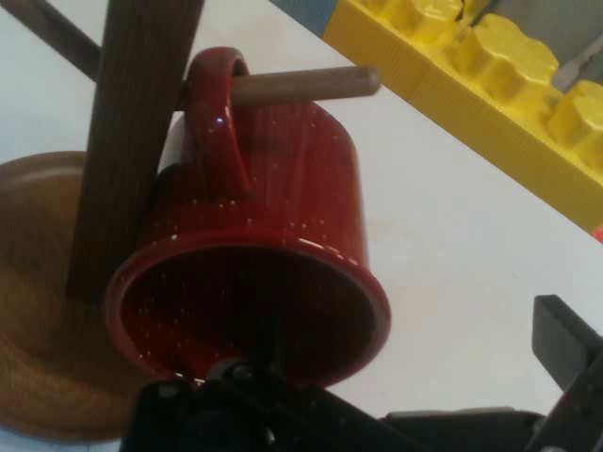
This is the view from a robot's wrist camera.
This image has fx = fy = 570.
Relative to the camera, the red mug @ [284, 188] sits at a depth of 19.3 centimeters.
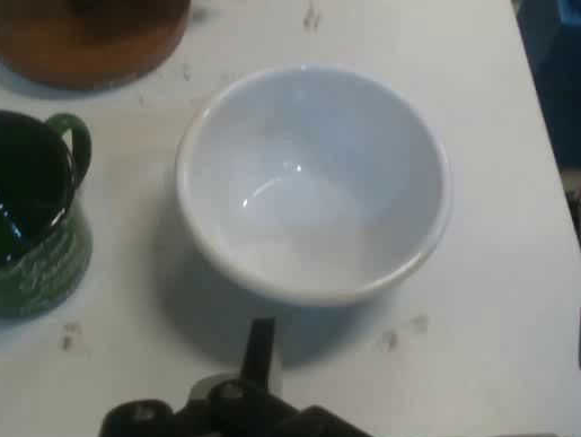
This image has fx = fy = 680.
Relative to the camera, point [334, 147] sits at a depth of 40.3 centimeters.
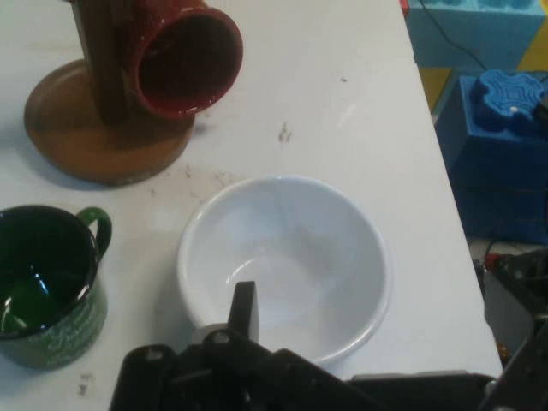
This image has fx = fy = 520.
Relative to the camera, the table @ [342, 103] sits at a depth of 54.1 centimeters.
